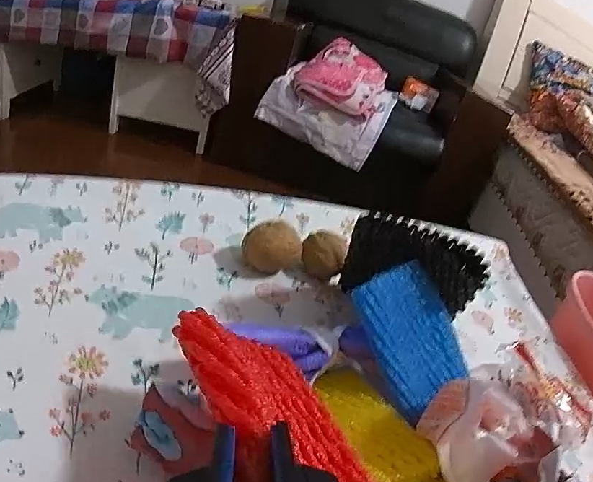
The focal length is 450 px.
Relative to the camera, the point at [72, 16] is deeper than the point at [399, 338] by 1.06 m.
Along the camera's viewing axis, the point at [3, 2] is 1.23 m out.
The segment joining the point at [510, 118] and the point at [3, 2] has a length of 1.81 m.
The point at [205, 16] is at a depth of 1.29 m.
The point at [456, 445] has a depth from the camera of 0.16 m.
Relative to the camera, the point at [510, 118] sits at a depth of 1.30 m.
